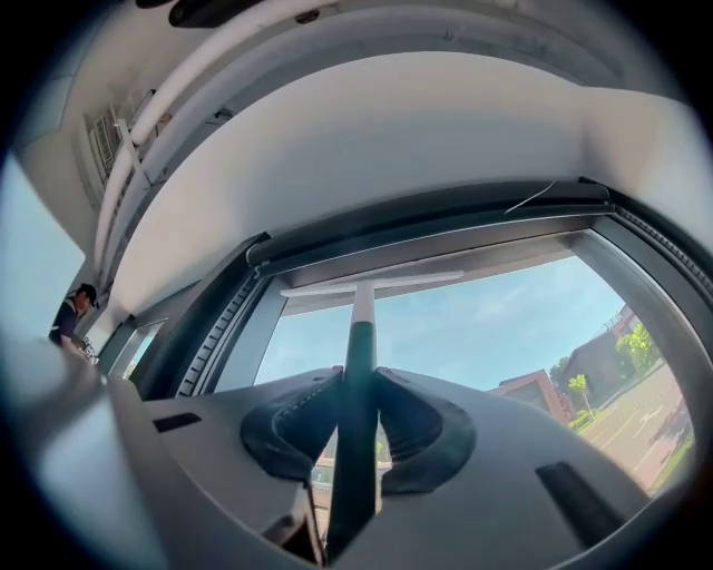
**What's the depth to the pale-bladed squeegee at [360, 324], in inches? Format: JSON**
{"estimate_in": 4.8}

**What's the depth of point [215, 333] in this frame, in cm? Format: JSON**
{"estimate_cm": 16.1}

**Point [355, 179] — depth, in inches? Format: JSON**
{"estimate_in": 11.1}

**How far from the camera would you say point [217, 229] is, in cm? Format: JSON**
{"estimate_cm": 33.7}

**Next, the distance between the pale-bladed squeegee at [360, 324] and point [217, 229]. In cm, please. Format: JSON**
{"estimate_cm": 44.8}

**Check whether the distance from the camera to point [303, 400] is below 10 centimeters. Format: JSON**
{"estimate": true}

